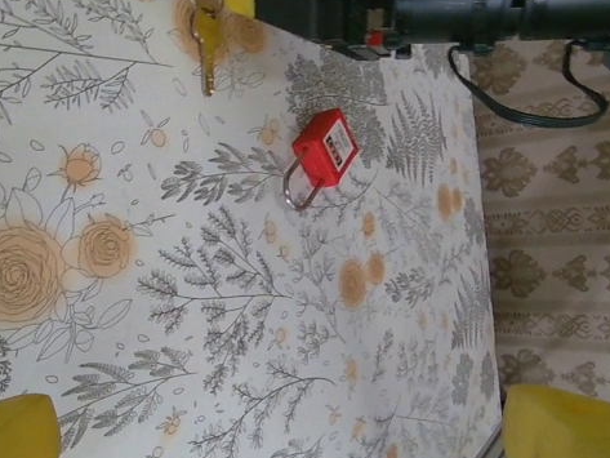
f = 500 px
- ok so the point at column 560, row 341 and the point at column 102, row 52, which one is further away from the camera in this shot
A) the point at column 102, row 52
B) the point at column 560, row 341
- B) the point at column 560, row 341
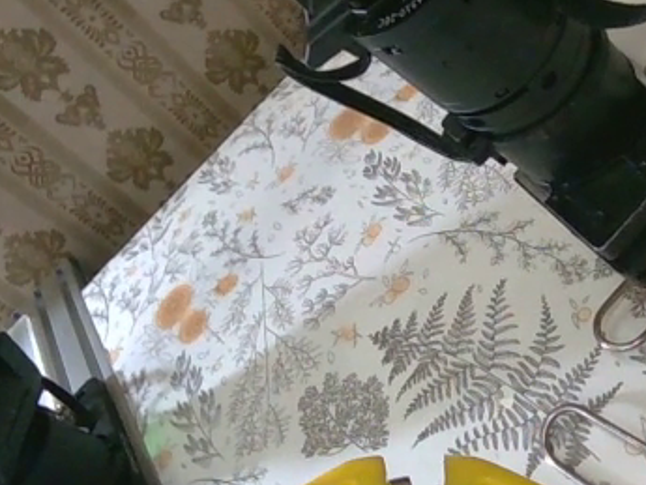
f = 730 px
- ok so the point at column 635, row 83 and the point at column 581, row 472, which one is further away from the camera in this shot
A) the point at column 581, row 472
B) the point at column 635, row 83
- A) the point at column 581, row 472
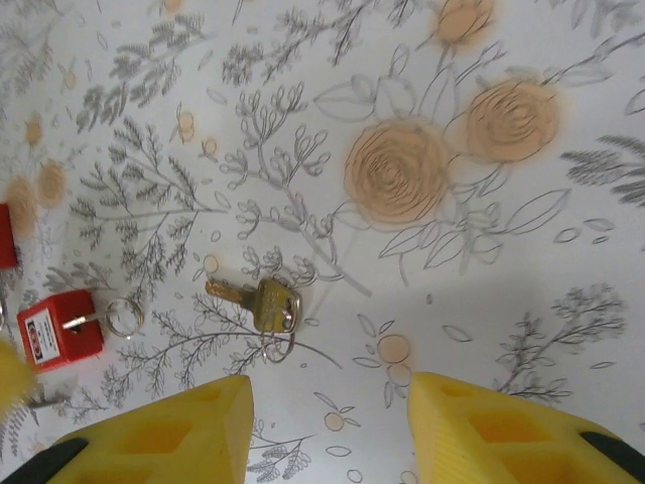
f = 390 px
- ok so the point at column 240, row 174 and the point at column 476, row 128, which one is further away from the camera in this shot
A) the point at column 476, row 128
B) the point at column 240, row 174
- B) the point at column 240, row 174
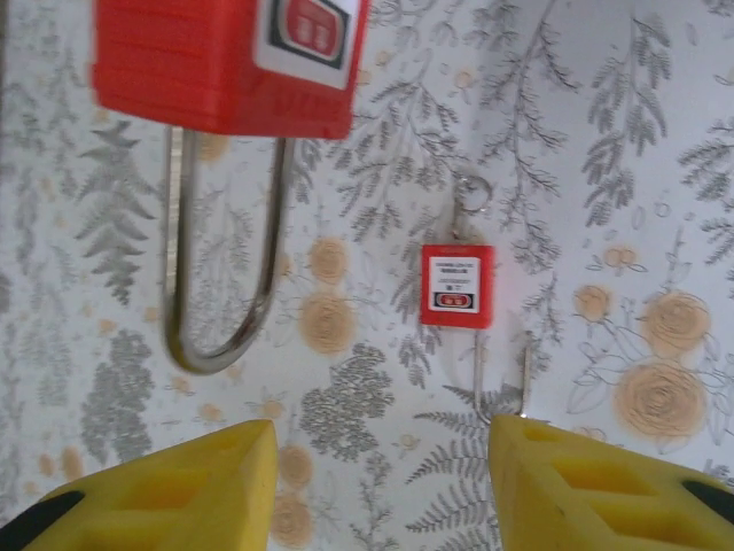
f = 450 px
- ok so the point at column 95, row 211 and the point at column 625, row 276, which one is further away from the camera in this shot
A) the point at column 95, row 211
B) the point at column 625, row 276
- A) the point at column 95, row 211
